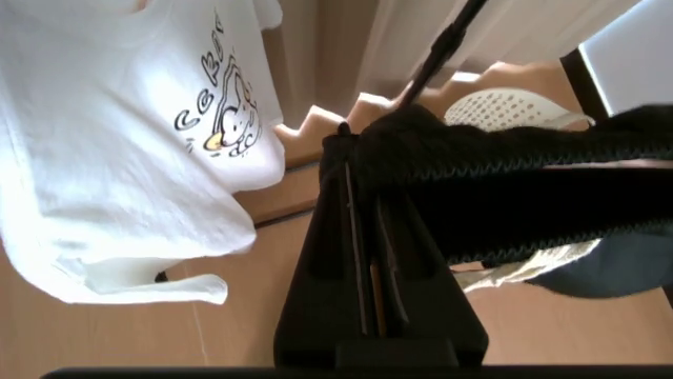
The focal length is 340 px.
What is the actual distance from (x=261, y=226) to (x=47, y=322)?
76.7 cm

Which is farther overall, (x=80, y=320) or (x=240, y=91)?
(x=80, y=320)

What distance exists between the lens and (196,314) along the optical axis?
1.16 metres

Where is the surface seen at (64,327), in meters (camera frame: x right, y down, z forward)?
(-0.882, 0.457, 1.124)

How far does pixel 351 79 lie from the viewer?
1.03 metres

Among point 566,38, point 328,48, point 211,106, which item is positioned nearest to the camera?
point 211,106

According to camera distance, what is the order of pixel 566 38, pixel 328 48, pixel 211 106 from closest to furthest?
pixel 211 106
pixel 328 48
pixel 566 38

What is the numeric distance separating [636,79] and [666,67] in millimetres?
93

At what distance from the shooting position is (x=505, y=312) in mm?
1206

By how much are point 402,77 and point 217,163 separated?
811mm

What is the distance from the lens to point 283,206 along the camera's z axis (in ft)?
3.91

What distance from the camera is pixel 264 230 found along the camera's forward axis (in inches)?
47.84

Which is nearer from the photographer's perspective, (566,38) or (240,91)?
(240,91)

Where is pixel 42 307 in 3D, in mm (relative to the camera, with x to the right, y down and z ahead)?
(-964, 395, 1136)

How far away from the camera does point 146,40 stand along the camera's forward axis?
0.938 ft

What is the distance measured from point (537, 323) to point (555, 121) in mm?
705

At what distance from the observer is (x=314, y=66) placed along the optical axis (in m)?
0.98

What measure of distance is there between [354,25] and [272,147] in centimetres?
35.1

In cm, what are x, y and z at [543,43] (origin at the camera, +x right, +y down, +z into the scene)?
(78.8, -54.3, 125.4)

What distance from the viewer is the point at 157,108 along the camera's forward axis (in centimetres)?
33.3

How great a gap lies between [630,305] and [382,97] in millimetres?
1192

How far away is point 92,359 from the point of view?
1.10 meters

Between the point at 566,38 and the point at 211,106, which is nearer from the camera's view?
the point at 211,106
